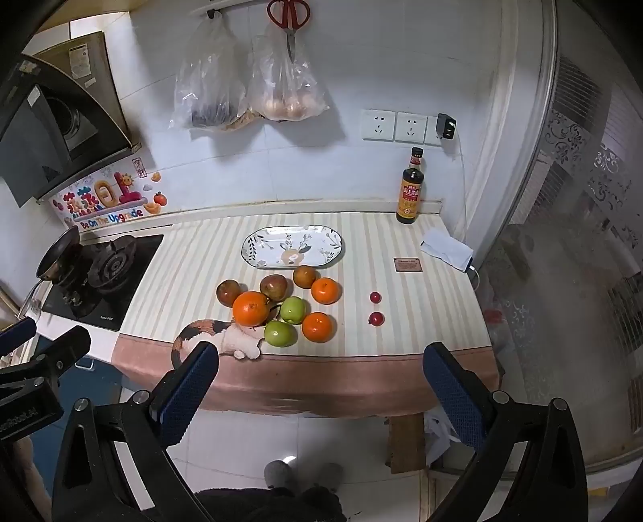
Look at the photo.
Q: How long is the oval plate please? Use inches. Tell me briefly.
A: 11.1 inches, roughly.
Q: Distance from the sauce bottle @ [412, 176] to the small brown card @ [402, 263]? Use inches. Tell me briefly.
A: My estimate is 9.8 inches.
